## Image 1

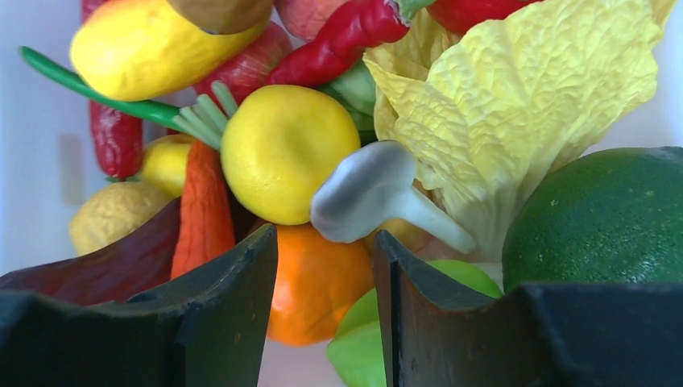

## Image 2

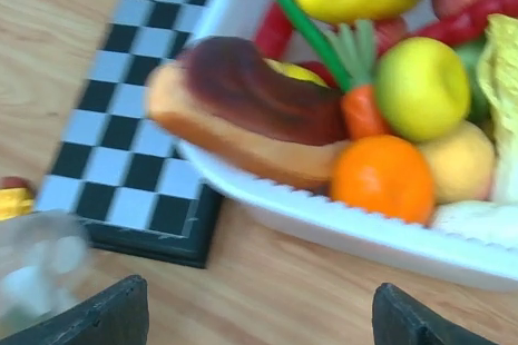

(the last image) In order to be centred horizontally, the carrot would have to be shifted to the left.
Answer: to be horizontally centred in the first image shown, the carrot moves right.
